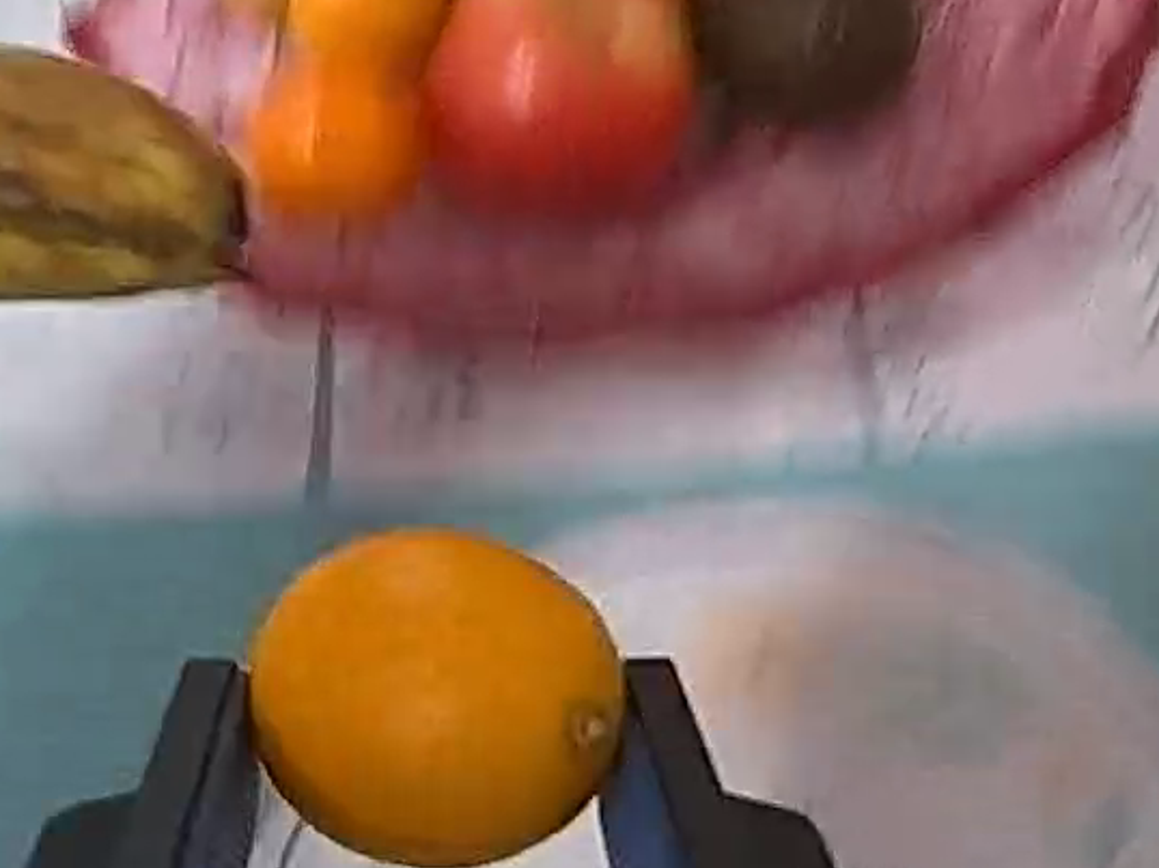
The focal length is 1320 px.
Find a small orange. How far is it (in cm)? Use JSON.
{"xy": [438, 692], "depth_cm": 10.5}
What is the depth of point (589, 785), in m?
0.108
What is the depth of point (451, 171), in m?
0.305
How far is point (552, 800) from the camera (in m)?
0.106
